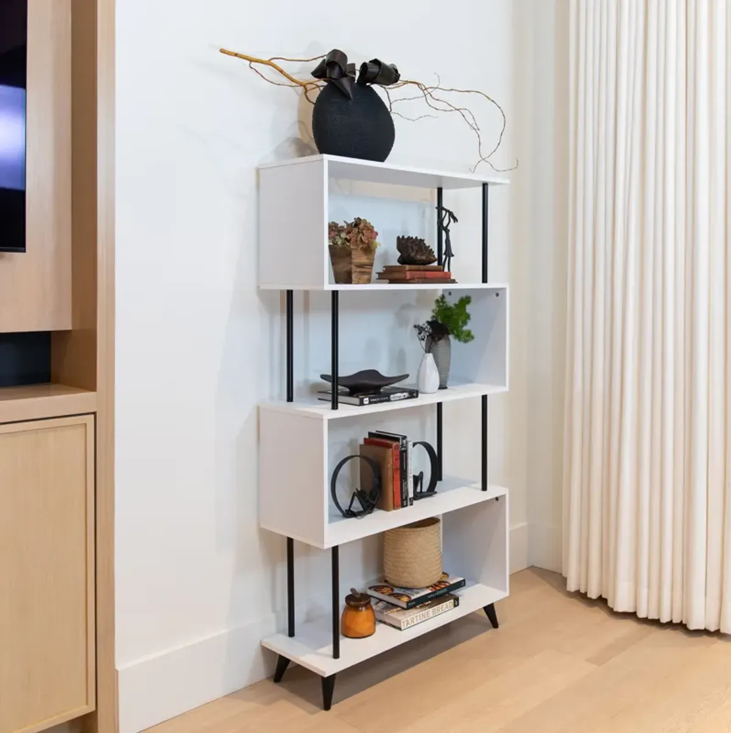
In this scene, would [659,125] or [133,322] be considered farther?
[659,125]

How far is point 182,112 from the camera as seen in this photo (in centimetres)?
211

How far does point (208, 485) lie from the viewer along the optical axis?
221cm

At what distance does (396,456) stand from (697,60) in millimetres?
1498

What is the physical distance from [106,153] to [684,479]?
1963 mm

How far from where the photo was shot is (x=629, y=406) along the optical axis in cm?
274

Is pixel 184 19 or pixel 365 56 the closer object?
pixel 184 19

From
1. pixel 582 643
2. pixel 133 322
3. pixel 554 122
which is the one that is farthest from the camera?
pixel 554 122

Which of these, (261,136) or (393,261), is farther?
(393,261)

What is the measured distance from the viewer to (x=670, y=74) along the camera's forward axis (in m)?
2.60

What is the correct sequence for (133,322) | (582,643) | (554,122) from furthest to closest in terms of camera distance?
(554,122) > (582,643) > (133,322)

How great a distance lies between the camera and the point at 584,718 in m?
2.13

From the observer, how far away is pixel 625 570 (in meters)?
2.77

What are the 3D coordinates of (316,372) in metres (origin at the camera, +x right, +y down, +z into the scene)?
(-0.14, 0.02, 2.46)

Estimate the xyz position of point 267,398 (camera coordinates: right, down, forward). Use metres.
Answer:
(-0.27, 0.09, 2.34)

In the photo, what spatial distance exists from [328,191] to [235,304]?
413mm

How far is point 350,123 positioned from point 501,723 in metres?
1.58

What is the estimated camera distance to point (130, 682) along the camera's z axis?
2061 mm

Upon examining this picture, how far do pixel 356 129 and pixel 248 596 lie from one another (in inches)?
51.0

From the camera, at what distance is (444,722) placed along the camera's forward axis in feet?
6.93

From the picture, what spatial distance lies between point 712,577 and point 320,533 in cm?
131

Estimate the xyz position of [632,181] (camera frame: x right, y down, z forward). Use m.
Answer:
(0.86, -0.60, 2.73)

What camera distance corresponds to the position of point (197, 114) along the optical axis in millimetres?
2141
